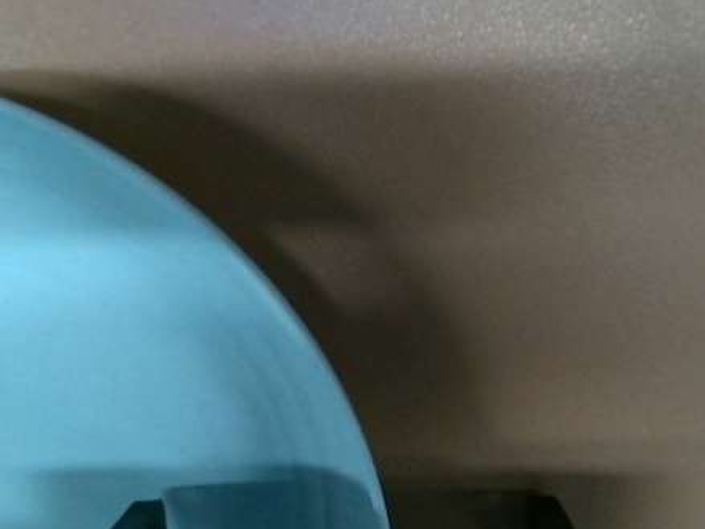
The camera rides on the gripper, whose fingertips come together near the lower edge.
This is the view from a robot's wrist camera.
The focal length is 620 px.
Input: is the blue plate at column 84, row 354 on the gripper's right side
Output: No.
